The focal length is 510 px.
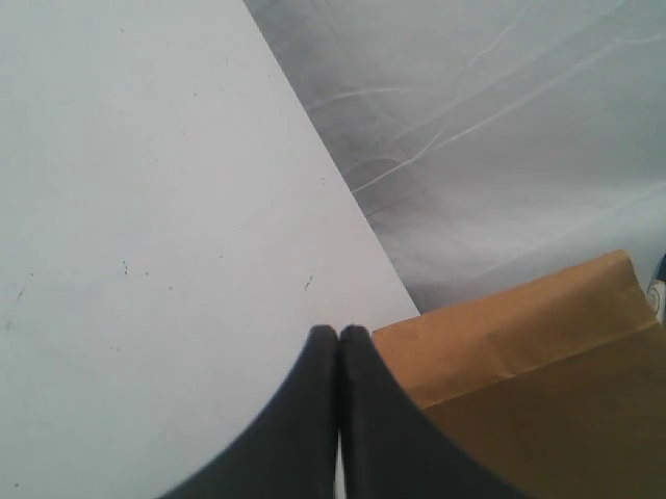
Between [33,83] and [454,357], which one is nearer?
[33,83]

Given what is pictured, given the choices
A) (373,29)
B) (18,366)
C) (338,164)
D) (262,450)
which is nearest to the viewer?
(262,450)

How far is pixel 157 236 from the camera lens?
347 mm

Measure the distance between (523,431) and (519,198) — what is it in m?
0.441

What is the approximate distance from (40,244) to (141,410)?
0.338 feet

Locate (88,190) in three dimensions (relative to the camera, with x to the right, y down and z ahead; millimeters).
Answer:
(-146, -21, 311)

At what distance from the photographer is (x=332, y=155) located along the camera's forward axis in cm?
84.4

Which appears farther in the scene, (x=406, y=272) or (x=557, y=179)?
(x=406, y=272)

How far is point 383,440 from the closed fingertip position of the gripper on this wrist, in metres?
0.047

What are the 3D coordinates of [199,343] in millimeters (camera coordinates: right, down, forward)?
(-88, 78, 341)

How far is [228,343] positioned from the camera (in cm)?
36.7

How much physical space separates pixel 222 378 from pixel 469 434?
0.242 m

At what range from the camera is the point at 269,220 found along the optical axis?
1.625 feet

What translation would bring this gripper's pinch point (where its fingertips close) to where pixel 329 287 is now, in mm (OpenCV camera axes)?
(-5, 34, 434)

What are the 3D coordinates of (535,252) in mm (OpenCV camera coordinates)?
(328, 42, 834)

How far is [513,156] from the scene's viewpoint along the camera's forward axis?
2.593 ft

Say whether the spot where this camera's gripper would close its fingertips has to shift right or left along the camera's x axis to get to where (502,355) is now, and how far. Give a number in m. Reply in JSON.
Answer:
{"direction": "right", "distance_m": 0.144}

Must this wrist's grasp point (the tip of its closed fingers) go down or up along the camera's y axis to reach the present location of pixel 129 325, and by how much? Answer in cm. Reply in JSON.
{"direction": "down", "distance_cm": 2.6}

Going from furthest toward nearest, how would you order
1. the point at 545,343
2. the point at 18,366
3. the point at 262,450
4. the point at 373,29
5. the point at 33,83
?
the point at 373,29
the point at 545,343
the point at 33,83
the point at 18,366
the point at 262,450

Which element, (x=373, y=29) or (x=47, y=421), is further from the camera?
(x=373, y=29)

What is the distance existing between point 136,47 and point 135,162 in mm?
119

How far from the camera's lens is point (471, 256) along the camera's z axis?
33.80 inches

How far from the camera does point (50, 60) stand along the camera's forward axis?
1.072ft

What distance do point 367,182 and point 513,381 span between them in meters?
0.471

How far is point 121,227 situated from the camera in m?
0.322

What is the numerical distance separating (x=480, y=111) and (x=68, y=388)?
2.228 feet

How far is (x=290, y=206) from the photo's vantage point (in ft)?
1.806
